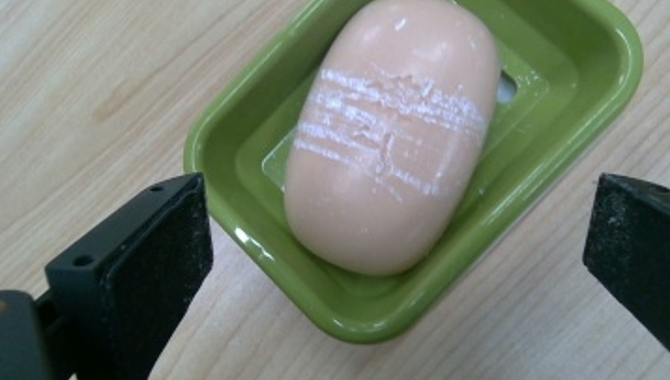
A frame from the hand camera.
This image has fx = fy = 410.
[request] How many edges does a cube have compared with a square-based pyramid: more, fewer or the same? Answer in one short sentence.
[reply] A cube has more edges than a square-based pyramid.
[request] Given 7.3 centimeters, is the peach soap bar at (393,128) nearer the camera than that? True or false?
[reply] False
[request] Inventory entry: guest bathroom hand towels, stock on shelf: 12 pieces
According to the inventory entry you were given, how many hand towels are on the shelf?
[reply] 12 pieces
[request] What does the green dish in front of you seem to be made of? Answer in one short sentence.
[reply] It seems to be made of smooth, glossy plastic or glazed ceramic.
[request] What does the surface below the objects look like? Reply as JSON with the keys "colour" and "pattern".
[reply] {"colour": "light beige", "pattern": "wood grain"}
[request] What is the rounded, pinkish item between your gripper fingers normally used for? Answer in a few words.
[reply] Washing hands or body
